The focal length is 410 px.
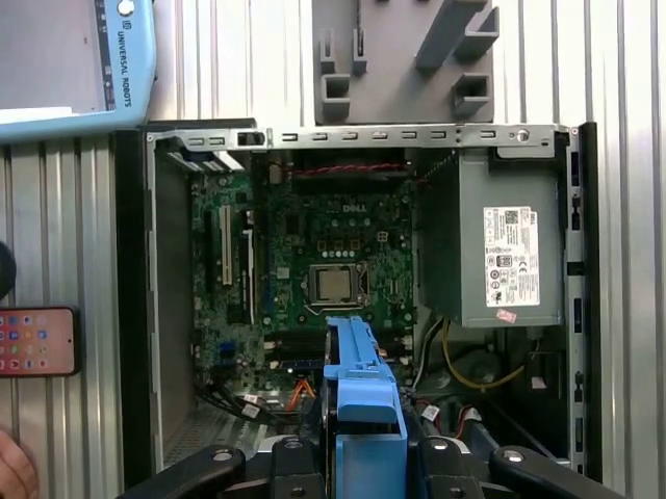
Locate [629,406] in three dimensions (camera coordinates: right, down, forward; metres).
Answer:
(0.350, 0.181, 0.481)

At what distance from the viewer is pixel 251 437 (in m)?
0.39

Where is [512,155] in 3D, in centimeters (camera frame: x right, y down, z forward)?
(13.5, -7.4, 30.7)

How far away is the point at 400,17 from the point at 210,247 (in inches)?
13.26

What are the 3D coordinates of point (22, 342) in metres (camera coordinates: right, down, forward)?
(-0.348, 0.099, 0.456)

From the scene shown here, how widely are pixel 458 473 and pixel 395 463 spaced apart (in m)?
0.03

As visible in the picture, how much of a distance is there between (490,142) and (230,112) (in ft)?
0.97

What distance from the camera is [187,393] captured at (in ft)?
1.42

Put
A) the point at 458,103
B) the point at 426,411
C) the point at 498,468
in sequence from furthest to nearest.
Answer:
the point at 458,103 > the point at 426,411 > the point at 498,468

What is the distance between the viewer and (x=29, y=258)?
18.41 inches

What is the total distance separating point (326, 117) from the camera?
463 mm

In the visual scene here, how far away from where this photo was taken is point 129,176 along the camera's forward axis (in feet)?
0.98

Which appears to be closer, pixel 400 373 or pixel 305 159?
pixel 305 159

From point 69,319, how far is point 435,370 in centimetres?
41.6

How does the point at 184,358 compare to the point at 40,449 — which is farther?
the point at 40,449

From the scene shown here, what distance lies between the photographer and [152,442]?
30.3 cm

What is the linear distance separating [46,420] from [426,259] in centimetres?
47.0

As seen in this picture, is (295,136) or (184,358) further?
(184,358)

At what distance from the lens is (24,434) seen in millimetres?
470

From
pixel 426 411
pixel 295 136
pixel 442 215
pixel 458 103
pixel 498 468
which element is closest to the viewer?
pixel 498 468

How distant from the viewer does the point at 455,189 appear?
0.33 m

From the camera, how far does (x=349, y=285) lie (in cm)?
45.4

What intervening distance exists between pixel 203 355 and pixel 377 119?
1.078ft
